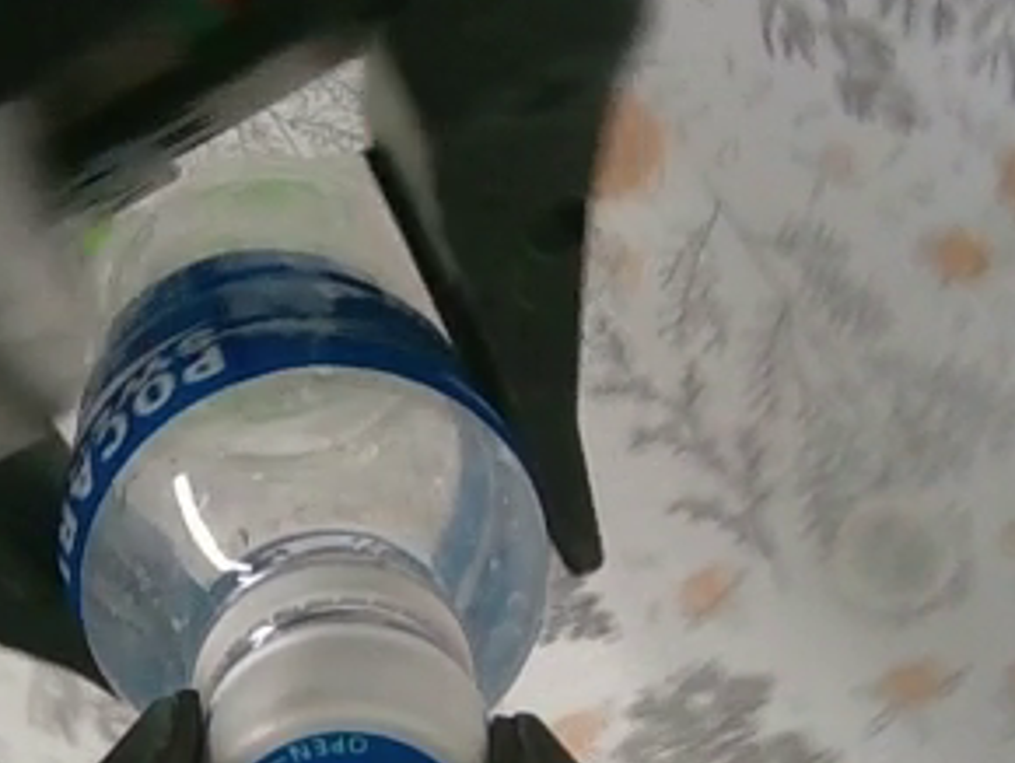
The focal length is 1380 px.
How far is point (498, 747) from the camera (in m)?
0.135
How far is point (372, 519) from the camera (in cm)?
15.8
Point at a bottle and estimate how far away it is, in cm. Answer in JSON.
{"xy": [264, 474], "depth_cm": 15.9}
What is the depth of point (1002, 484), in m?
0.402
